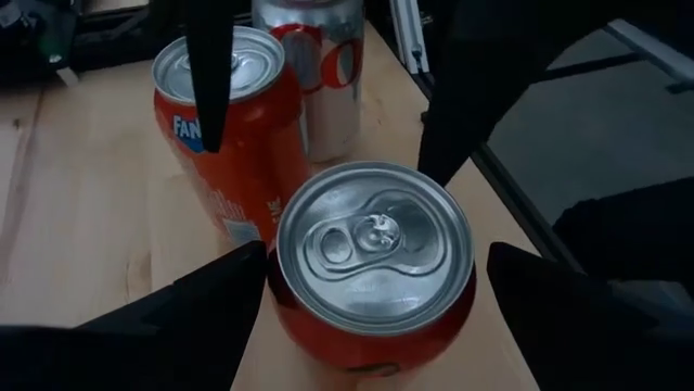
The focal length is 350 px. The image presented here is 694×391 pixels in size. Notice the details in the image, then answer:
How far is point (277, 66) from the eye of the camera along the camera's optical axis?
0.145 metres

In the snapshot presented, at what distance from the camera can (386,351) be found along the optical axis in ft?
0.298

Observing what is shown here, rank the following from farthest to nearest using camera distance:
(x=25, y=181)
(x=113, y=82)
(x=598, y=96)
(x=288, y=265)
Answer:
(x=598, y=96)
(x=113, y=82)
(x=25, y=181)
(x=288, y=265)

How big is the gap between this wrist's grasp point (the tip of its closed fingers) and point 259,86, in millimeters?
83

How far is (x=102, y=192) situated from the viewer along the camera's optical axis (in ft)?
0.844

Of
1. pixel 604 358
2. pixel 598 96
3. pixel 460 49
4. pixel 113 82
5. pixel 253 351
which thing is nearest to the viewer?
pixel 604 358

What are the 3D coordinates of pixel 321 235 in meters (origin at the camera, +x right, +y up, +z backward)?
(-0.008, -0.010, -0.100)

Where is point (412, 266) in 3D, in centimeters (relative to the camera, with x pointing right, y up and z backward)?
(1.7, -1.8, -9.4)

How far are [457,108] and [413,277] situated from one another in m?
0.059

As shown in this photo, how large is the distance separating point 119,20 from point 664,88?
2252 mm

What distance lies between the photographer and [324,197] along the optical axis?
10.6 centimetres

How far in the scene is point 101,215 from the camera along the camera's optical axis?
0.807ft

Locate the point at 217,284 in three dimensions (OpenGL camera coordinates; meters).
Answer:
(-0.028, -0.018, -0.075)

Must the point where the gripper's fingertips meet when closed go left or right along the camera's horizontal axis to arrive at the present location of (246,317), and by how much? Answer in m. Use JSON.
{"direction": "left", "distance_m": 0.037}

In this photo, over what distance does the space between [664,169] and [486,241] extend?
1619mm

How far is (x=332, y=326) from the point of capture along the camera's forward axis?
0.089 meters

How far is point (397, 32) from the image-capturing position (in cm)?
35.5

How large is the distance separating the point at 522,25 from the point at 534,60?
0.034 feet

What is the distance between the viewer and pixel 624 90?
167.9 centimetres

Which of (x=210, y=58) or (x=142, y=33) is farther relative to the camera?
(x=142, y=33)

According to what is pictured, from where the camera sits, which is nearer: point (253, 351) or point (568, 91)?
point (253, 351)

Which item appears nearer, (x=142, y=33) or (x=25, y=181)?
(x=25, y=181)

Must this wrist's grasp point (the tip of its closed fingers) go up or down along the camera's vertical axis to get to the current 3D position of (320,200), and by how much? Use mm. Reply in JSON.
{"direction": "up", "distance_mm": 19}

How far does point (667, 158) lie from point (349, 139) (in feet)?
5.649

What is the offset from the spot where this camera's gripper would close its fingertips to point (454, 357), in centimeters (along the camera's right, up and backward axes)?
(4.9, -7.0, -8.5)

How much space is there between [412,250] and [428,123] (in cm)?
5.3

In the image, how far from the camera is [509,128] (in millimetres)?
1504
